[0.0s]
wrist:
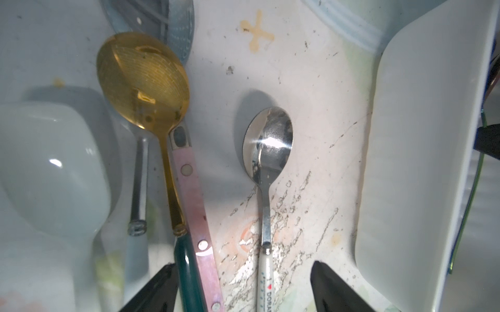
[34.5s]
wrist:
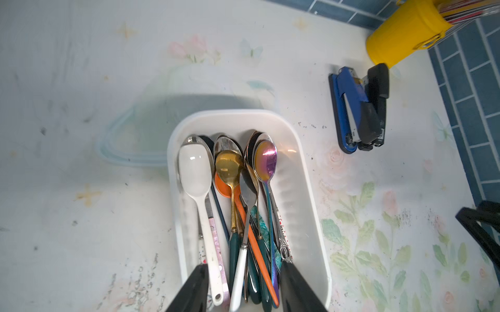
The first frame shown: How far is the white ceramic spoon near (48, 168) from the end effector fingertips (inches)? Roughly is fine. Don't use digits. Four inches.
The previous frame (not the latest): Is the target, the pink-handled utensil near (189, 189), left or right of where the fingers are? Left.
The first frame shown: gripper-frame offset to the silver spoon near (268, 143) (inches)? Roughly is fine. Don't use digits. Right: one inch, up: two inches and forward: one inch.
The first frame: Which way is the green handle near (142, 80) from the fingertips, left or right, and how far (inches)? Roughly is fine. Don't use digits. Left: two inches.
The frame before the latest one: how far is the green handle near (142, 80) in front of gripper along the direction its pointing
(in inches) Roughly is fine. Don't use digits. One inch.
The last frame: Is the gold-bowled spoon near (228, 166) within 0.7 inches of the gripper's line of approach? Nope.
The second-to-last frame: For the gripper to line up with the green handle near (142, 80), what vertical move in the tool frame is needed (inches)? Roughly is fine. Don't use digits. Up: three inches.
